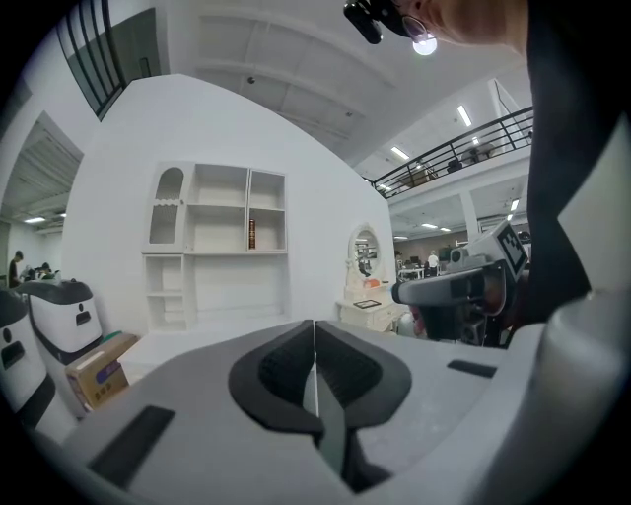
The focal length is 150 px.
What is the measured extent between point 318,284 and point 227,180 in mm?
1245

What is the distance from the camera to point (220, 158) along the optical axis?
107.5cm

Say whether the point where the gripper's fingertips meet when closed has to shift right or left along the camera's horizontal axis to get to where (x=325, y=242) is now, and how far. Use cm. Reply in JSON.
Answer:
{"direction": "right", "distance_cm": 11.3}

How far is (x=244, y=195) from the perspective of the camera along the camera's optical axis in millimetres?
1178

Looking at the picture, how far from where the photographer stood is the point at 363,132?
4210 mm

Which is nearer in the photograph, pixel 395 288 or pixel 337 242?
pixel 395 288

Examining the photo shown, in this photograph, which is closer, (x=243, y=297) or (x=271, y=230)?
(x=243, y=297)

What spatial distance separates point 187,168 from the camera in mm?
772

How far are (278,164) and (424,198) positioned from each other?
11.663ft

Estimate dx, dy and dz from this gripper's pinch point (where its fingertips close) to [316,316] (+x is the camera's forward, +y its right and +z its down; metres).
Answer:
(1.272, 0.020, 0.582)

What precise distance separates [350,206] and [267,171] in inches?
42.39

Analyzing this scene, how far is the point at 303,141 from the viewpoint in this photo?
1.542 m

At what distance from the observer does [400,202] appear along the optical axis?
3.779m

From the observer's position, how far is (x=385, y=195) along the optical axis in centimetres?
440.9

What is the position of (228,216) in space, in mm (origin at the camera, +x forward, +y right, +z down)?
(1101, -696, -280)

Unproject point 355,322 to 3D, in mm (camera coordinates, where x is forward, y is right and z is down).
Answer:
(1271, 380, 655)

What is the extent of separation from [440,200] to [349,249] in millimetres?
2987

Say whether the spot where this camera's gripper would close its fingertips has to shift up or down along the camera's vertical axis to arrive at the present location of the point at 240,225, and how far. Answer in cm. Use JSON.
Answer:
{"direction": "up", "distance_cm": 26.5}

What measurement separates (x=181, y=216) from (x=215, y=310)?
730 mm

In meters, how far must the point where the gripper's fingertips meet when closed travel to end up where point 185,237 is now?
1.084

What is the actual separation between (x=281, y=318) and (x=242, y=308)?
0.332 m

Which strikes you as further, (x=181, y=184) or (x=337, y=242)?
(x=337, y=242)

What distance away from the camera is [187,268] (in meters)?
0.819

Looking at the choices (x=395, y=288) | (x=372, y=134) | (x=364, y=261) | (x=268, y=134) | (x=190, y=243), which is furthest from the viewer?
(x=372, y=134)

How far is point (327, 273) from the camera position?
149.7cm

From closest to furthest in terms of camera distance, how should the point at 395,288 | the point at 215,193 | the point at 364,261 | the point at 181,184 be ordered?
the point at 395,288 < the point at 181,184 < the point at 215,193 < the point at 364,261

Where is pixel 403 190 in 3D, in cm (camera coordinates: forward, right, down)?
(370.9, 254.7, -170.9)
